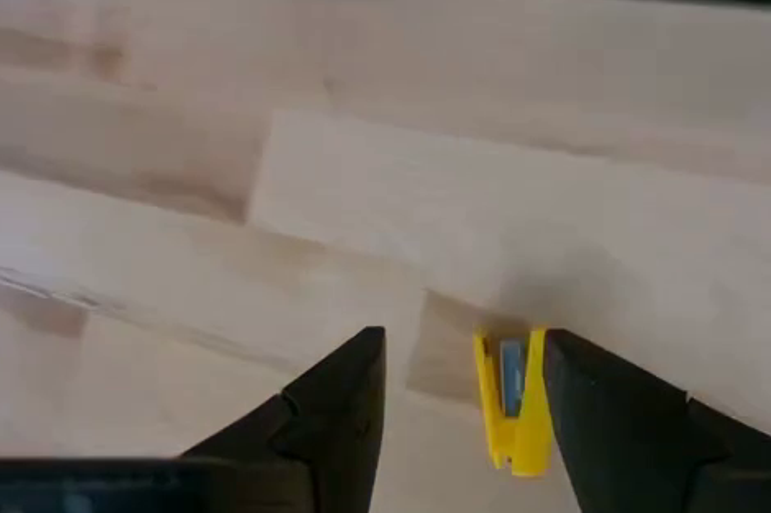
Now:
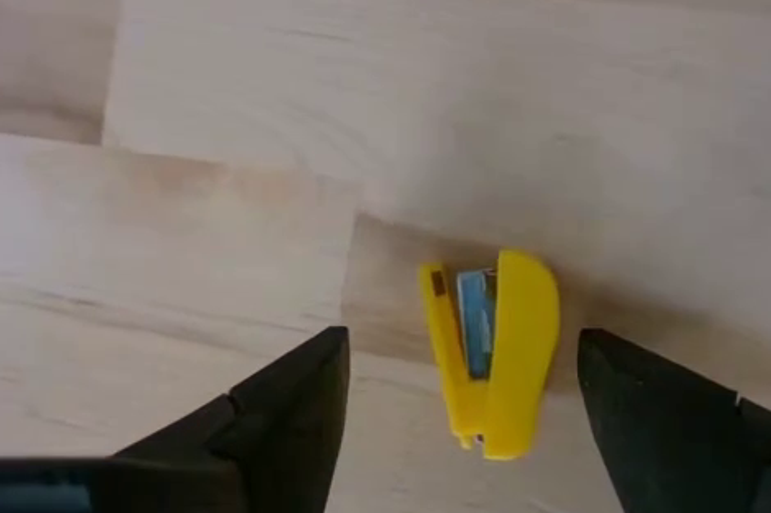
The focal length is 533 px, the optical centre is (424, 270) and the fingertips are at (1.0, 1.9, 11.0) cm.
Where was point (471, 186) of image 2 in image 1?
[515, 279]
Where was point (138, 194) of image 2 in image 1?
[267, 262]
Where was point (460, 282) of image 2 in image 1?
[502, 348]
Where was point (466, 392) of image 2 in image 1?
[501, 426]
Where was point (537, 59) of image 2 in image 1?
[568, 196]
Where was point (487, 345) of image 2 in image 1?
[519, 394]
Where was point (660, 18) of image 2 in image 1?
[658, 175]
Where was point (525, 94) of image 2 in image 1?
[558, 219]
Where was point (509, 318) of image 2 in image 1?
[534, 374]
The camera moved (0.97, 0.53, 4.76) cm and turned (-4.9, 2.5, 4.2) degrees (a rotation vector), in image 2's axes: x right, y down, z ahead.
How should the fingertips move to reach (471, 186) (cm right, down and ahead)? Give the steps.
Match in image 1: (515, 279)
Lens distortion: small
Without the rotation = (515, 279) rotated by (4.9, -2.5, -4.2) degrees = (490, 228)
Parallax in y = 228 - 186 = 42 px
Pixels from centre = 228 - 270 = -42 px
Depth = (focal length * move down - pixels from centre * move ahead) / parallax = (533 * 0.53 - (-42) * 4.76) / 42 = (282.49 - (-199.92)) / 42 = 482.41 / 42 = 11.5 cm
Right of the camera = (x - centre x) * depth / focal length = (471 - 424) * 11.5 / 533 = 1.0 cm
Down from the camera = (y - centre y) * depth / focal length = (186 - 270) * 11.5 / 533 = -1.8 cm
Offset = (right, down, depth) - fingertips = (1.0, -1.8, 11.5) - (1.0, 1.9, 11.0) = (0.0, -3.7, 0.5) cm
Between the fingers? no
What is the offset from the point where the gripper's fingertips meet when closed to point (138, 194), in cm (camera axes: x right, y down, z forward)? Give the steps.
Match in image 1: (267, 262)
Lens distortion: small
Without the rotation = (267, 262) rotated by (4.9, -2.5, -4.2) degrees = (239, 228)
Parallax in x = 239 - 138 = 101 px
Pixels from centre = 239 - 424 = -185 px
Depth = (focal length * move right - pixels from centre * move ahead) / parallax = (533 * 0.97 - (-185) * 4.76) / 101 = (517.01 - (-880.6)) / 101 = 1397.61 / 101 = 13.8 cm
Right of the camera = (x - centre x) * depth / focal length = (138 - 424) * 13.8 / 533 = -7.4 cm
Down from the camera = (y - centre y) * depth / focal length = (194 - 270) * 13.8 / 533 = -2.0 cm
Offset = (right, down, depth) - fingertips = (-7.4, -2.0, 13.8) - (1.0, 1.9, 11.0) = (-8.4, -3.9, 2.8) cm
Between the fingers? no
